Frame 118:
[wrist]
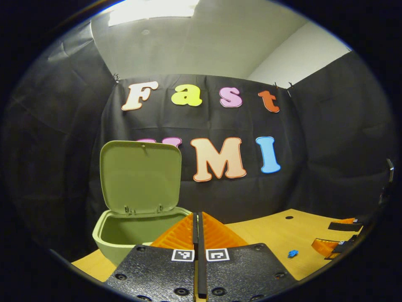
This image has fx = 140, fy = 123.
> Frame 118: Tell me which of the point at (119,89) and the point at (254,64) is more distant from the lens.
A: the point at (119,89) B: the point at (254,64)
B: the point at (254,64)
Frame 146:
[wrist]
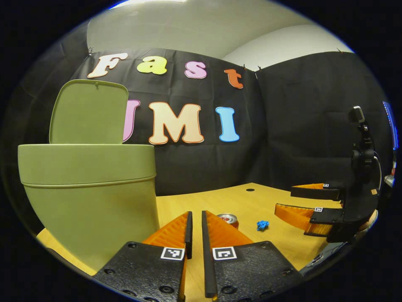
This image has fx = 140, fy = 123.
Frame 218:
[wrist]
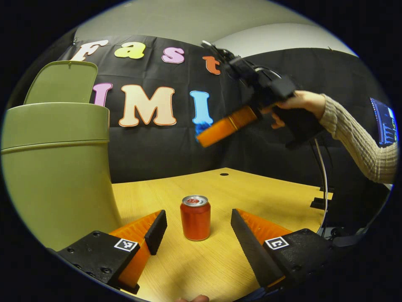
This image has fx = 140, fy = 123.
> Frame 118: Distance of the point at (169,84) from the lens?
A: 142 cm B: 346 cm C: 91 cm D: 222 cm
C: 91 cm
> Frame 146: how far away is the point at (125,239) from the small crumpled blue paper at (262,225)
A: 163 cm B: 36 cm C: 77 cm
B: 36 cm
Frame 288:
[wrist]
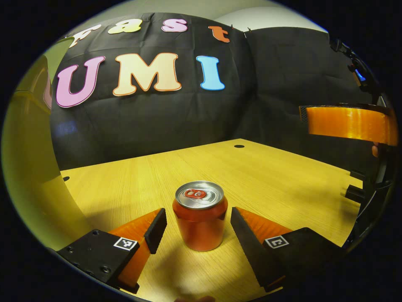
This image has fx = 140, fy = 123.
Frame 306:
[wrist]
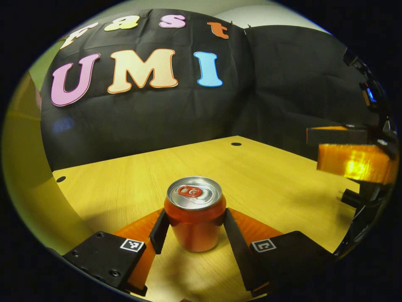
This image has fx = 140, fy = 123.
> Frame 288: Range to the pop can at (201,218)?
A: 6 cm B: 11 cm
B: 11 cm
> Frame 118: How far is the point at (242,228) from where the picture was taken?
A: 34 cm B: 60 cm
B: 60 cm
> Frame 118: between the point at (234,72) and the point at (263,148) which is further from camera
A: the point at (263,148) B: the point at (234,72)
B: the point at (234,72)
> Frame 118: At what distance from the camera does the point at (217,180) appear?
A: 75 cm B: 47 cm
A: 75 cm
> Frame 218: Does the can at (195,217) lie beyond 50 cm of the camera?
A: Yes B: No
B: No
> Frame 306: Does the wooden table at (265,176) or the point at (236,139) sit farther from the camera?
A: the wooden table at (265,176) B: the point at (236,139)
B: the point at (236,139)
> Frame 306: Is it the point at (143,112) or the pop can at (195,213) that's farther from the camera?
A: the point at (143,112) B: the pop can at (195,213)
A: the point at (143,112)
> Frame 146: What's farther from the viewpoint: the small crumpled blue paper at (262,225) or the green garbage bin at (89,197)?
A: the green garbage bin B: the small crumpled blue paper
B: the small crumpled blue paper
